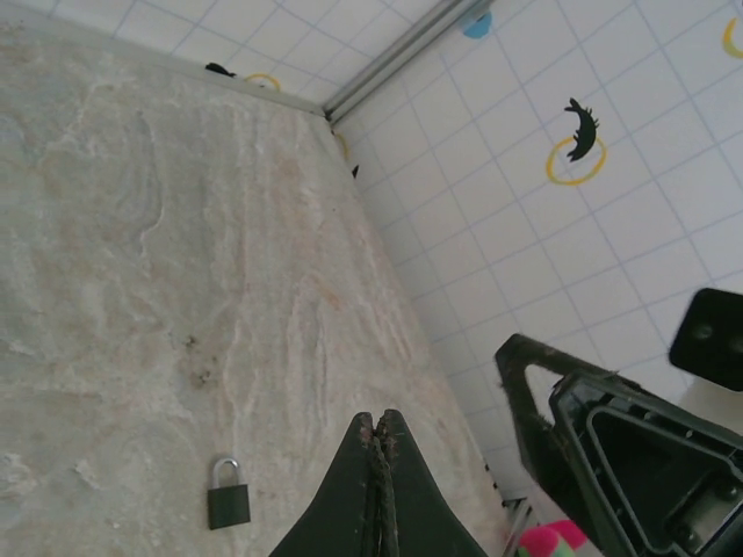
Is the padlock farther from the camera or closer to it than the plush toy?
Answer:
Closer
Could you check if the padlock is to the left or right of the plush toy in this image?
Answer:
Left
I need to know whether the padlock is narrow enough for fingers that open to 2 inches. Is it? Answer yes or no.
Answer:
Yes
